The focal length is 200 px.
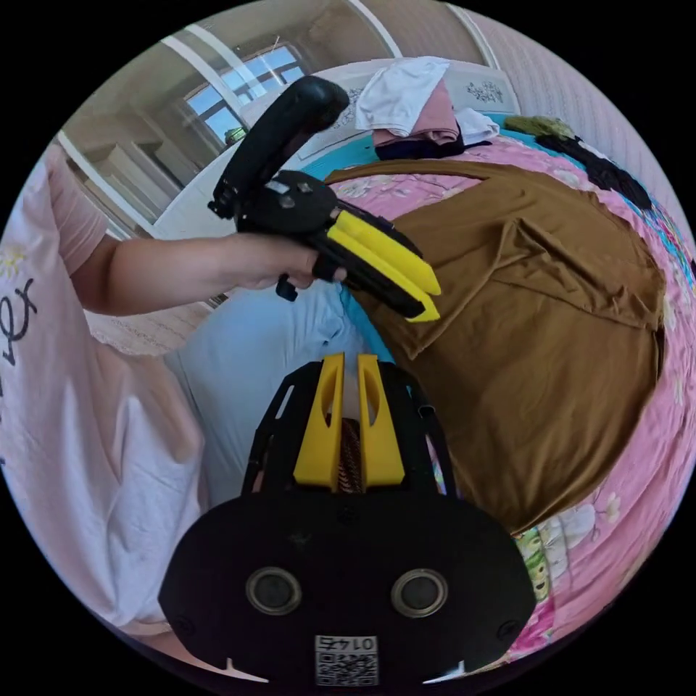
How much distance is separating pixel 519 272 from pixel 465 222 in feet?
0.372

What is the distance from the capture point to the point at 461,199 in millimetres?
247

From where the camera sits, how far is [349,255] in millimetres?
112

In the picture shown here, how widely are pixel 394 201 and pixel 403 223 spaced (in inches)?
4.22

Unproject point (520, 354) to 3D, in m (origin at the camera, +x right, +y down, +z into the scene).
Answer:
(0.173, 0.000, 0.158)

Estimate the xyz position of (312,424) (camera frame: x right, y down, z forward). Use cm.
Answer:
(-1.4, 2.7, 7.6)

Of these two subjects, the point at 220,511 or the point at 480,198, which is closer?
the point at 220,511

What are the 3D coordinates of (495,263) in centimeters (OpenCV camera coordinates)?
(18.2, -11.1, 19.4)

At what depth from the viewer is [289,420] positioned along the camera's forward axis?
3.03 inches

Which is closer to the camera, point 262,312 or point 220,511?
point 220,511

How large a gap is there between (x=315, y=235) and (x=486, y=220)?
0.276 metres

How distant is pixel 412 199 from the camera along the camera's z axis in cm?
31.3

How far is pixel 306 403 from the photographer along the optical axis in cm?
8.5

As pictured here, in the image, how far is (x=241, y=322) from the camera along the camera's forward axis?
0.858 ft

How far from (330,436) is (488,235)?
0.307 meters

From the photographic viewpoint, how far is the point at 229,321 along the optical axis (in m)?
0.256

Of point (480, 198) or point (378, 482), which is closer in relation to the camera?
point (378, 482)

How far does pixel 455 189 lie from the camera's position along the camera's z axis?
0.898 ft

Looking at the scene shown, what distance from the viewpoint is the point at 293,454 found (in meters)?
0.064

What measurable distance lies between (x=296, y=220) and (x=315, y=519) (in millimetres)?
138

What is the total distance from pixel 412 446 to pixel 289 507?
0.045m

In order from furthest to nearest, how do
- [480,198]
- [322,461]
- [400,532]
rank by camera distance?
[480,198] > [322,461] > [400,532]

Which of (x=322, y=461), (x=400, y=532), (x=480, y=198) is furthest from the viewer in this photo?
(x=480, y=198)
